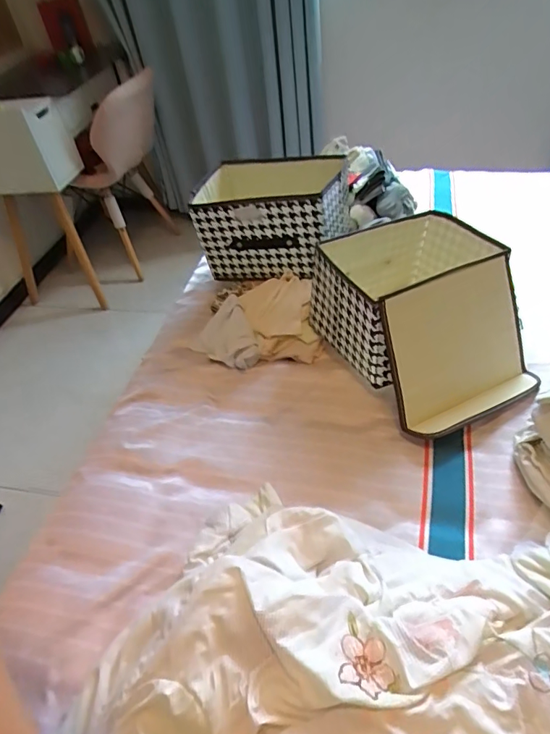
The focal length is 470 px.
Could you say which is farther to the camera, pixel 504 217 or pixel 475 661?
pixel 504 217

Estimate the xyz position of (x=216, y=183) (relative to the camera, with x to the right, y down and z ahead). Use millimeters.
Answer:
(-122, -379, 976)

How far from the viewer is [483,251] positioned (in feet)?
2.64

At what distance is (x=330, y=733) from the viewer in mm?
402

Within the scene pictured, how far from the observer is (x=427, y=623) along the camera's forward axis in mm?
459

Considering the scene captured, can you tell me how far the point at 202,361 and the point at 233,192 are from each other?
0.39 metres

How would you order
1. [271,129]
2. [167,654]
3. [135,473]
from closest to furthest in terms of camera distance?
1. [167,654]
2. [135,473]
3. [271,129]

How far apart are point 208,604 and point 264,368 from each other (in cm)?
42.0

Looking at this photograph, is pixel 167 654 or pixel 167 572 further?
pixel 167 572

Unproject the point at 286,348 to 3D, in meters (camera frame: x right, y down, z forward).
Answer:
(0.021, -0.033, 0.836)

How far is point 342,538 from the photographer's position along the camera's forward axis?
54.3cm

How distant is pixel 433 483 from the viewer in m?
0.67

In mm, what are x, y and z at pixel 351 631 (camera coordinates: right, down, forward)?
(72, 251, 448)

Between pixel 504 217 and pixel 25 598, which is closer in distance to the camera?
pixel 25 598

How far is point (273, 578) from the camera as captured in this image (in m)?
0.49

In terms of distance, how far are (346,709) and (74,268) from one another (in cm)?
193.1

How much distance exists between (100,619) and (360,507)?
35.3cm

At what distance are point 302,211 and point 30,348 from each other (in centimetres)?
131.1

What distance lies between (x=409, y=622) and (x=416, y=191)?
1098 mm

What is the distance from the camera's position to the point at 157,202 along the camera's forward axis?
207.0 cm

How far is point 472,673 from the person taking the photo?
1.394 ft

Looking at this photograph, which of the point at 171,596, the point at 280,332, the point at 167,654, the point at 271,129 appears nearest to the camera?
the point at 167,654

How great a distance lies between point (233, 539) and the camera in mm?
599
